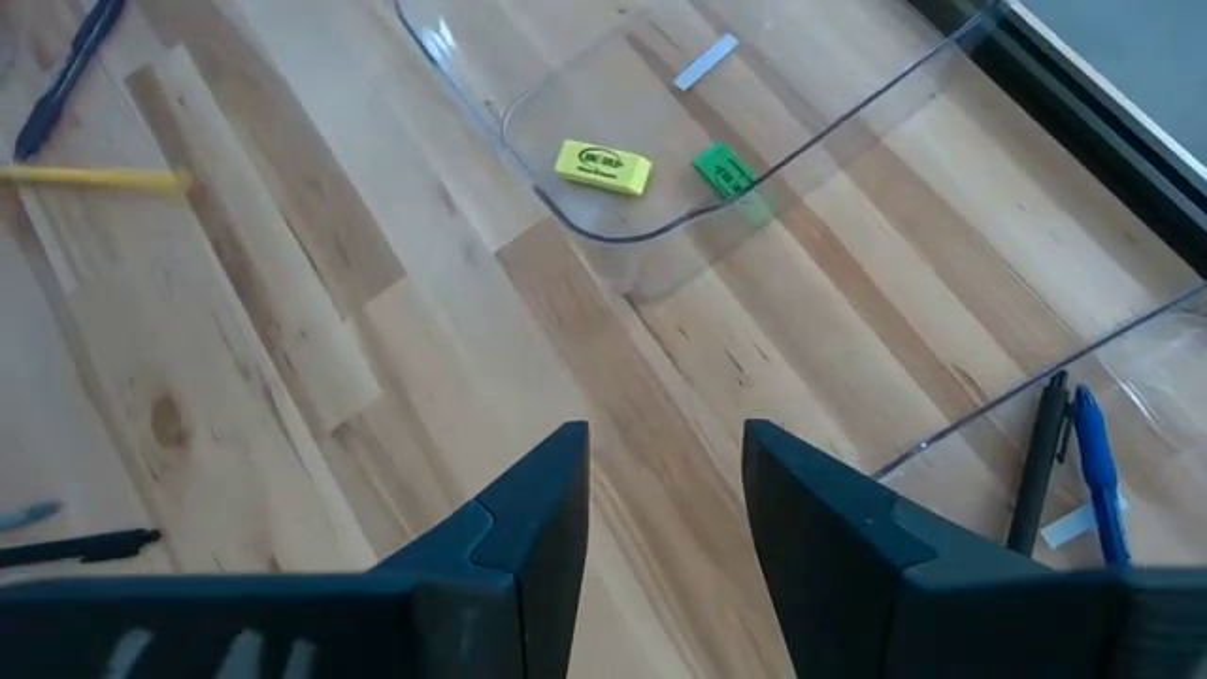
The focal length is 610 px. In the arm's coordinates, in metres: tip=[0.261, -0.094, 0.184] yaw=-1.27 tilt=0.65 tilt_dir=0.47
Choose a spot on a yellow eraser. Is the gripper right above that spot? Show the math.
Yellow eraser: at (602, 168)
Spot straight below the gripper: (688, 487)
Gap right in the image ~ -0.040 m
Gap up in the image ~ 0.166 m
Image right, in the arm's axes = (cos(yaw), sin(yaw)) = (cos(-1.27), sin(-1.27)) = (0.296, -0.955)
Image up, in the arm's axes = (-sin(yaw), cos(yaw)) = (0.955, 0.296)
Move = gap right * image right + gap up * image up = -0.040 * (0.296, -0.955) + 0.166 * (0.955, 0.296) = (0.147, 0.087) m
Goal = tip + move = (0.261, -0.094) + (0.147, 0.087) = (0.408, -0.007) m
Length of the move = sqrt(0.147**2 + 0.087**2) = 0.171 m
Lined up (within 0.02 m)? 0.171 >= 0.02, so no
